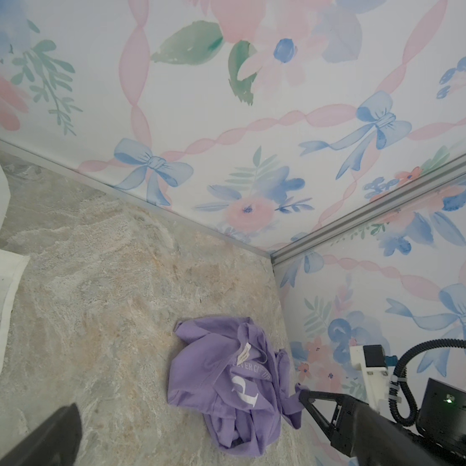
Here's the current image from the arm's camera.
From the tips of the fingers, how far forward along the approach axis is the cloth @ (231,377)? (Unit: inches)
Around 10.6 in forward.
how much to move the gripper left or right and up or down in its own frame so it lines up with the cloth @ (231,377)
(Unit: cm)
You'd move 3.0 cm to the right and 28.0 cm down.
